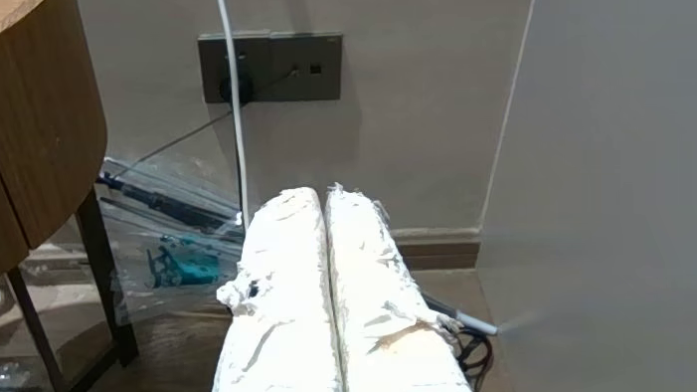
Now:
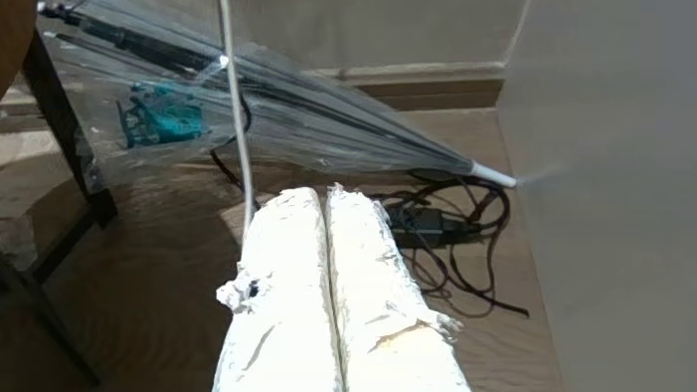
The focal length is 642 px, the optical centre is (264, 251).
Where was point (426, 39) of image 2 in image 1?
[409, 208]
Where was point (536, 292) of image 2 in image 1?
out of view
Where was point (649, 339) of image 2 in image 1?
out of view
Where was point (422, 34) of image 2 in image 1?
[405, 203]
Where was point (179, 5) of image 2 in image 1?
[204, 176]
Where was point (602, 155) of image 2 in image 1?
[558, 288]
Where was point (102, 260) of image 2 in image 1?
out of view
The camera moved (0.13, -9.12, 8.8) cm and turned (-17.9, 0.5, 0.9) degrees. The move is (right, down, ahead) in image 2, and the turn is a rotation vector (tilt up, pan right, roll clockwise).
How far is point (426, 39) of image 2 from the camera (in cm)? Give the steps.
Match in image 1: (409, 208)
Lens distortion: small
With the camera's turn undone = (409, 208) rotated by (17.9, -0.5, -0.9) degrees = (411, -7)
Disparity in y = -7 - 39 = -46 px
Pixels from centre = -7 - 251 = -258 px
Depth = (focal length * move down - pixels from centre * move ahead) / disparity = (642 * (-9.12) - (-258) * 8.8) / (-46) = (-5855.04 - (-2270.4)) / (-46) = -3584.64 / (-46) = 77.9 cm
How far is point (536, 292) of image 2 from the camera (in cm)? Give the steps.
Match in image 1: out of view, so can't triangulate
Estimated depth ~ 74.3 cm
